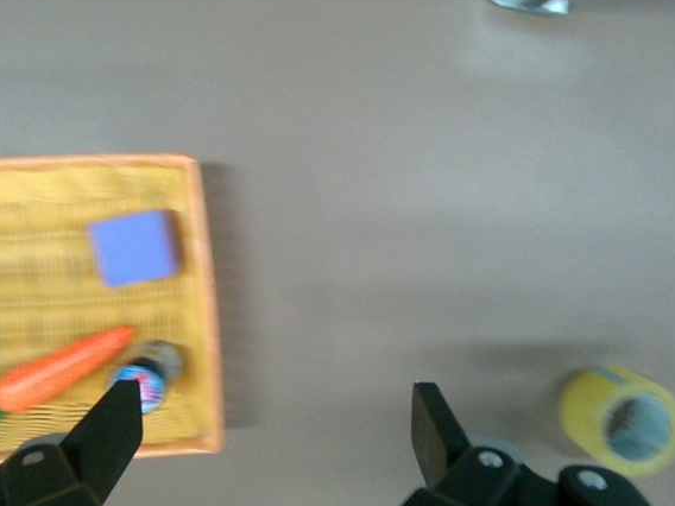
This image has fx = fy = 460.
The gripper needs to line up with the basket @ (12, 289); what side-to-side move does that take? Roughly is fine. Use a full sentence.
Relative to the jaws, the side-to-side position of the basket is 0.29 meters left.
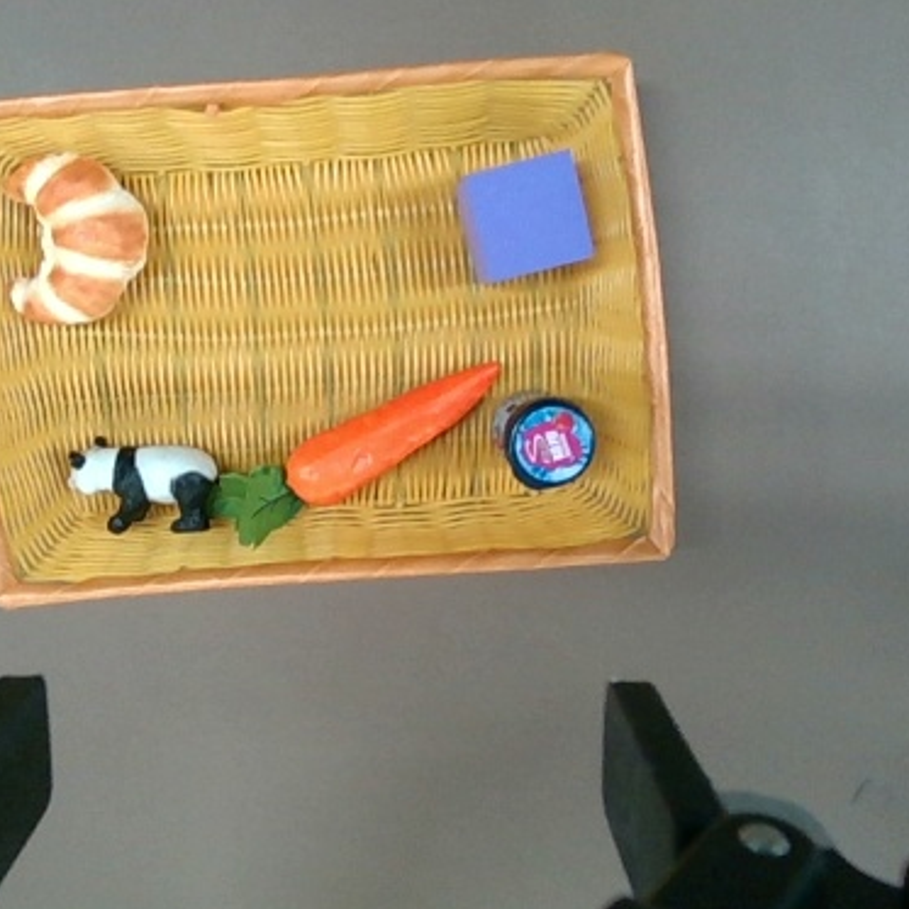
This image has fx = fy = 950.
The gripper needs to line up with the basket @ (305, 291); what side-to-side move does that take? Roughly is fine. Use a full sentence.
Relative to the jaws, the side-to-side position of the basket is 0.04 meters left.
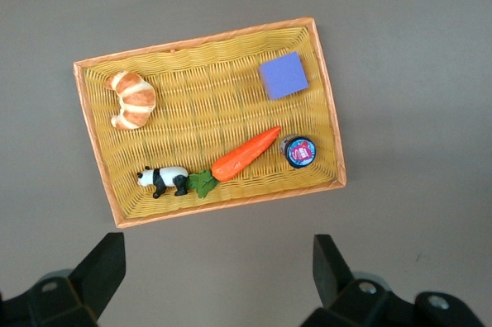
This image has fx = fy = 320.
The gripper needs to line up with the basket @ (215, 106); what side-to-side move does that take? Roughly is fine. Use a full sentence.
Relative to the jaws, the side-to-side position of the basket is 0.03 meters left.
